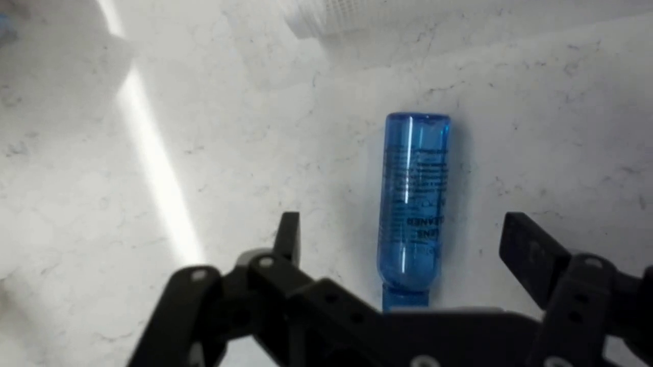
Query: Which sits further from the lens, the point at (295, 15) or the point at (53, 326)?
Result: Farther: the point at (53, 326)
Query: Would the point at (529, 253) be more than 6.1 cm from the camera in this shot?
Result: yes
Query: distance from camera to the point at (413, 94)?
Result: The camera is 19.7 cm from the point at (413, 94).
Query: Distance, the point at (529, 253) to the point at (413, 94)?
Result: I'd say 9.9 cm.
